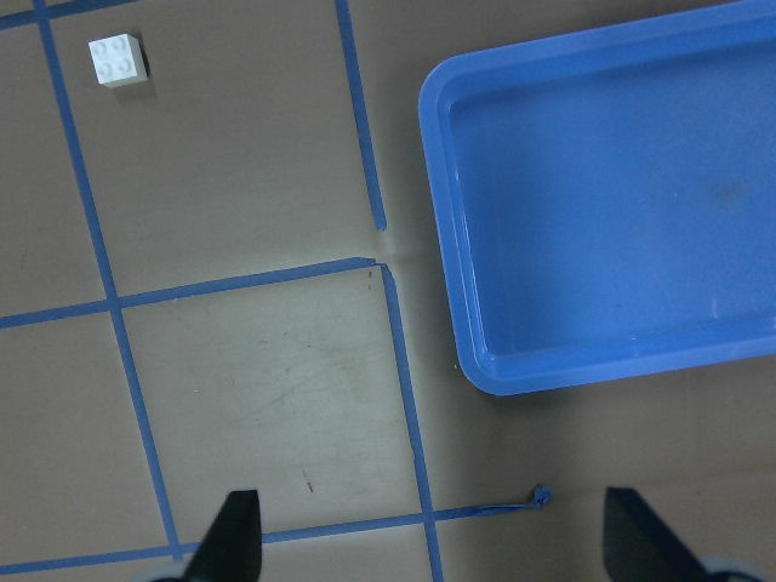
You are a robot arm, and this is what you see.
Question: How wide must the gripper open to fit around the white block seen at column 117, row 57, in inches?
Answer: 1.4

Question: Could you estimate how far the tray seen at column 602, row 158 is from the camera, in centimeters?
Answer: 45.3

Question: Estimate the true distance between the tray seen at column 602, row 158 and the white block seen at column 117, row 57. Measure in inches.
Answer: 15.5

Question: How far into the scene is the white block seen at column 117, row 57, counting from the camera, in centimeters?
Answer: 44.1

